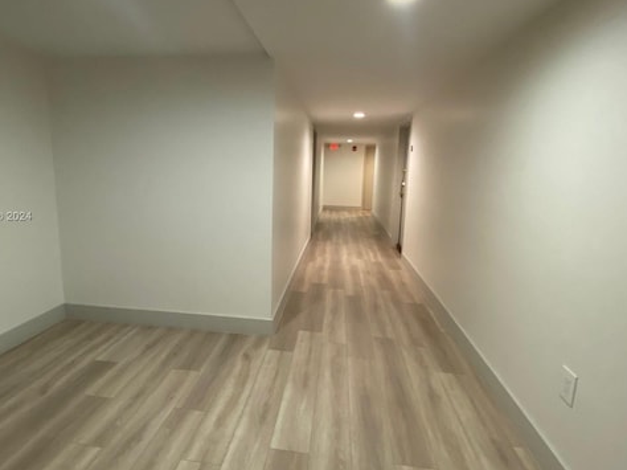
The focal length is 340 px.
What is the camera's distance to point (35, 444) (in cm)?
165

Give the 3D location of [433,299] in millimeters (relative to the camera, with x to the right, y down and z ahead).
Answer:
(1186, 638, 3569)

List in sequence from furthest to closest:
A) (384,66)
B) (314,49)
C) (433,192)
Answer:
(433,192)
(384,66)
(314,49)

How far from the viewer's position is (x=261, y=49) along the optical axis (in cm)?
239

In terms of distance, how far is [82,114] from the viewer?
8.55 ft

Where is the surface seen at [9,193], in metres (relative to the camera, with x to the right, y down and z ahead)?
(-2.29, -0.31, 2.34)

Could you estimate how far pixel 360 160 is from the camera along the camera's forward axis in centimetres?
1083

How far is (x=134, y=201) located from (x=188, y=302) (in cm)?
98

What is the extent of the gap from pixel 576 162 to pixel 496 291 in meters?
0.99

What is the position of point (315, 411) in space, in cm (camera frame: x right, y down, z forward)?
(0, 101, 203)

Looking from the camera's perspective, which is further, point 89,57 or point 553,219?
point 89,57

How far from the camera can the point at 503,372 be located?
7.15 feet

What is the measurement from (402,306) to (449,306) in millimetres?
575

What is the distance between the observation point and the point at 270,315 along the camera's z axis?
2.87 m

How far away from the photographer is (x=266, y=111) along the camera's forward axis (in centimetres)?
252

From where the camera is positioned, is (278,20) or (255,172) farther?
(255,172)

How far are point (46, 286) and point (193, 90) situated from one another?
6.89ft

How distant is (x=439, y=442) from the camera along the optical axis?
186 cm

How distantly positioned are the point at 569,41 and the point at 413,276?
126 inches

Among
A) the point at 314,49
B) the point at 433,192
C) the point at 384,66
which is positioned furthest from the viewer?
the point at 433,192

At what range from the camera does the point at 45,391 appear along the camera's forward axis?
2029 mm

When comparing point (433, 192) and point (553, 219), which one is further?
point (433, 192)

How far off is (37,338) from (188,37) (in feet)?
8.65
